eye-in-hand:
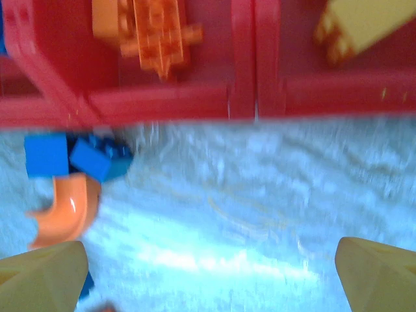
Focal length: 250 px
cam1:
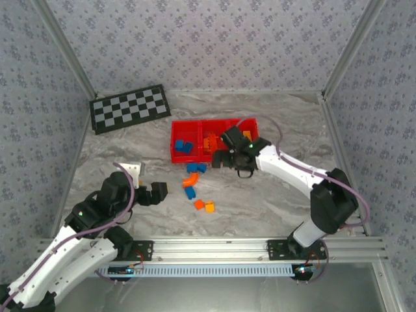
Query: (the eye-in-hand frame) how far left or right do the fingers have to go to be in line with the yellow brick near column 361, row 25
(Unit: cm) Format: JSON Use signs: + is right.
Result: {"right_cm": 8.1}
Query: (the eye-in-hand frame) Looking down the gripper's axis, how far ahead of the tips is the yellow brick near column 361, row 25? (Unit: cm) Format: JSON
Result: {"value_cm": 8.2}
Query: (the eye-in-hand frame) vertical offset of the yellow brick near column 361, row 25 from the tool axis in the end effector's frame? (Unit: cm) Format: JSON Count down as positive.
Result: {"down_cm": -7.8}
